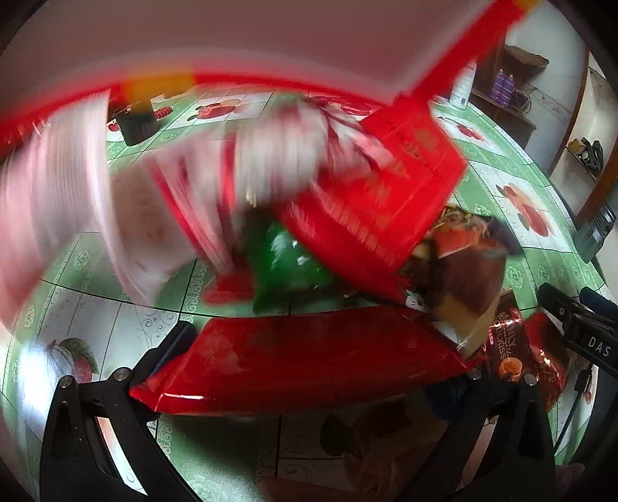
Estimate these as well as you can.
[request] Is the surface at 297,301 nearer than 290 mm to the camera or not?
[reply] yes
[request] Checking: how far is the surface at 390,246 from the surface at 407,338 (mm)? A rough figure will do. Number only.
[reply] 36
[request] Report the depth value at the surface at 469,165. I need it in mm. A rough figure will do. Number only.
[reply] 215
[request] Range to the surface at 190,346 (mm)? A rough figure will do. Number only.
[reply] 96
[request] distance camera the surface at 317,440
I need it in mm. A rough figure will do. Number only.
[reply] 81
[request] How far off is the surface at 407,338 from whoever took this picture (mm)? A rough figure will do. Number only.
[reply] 81
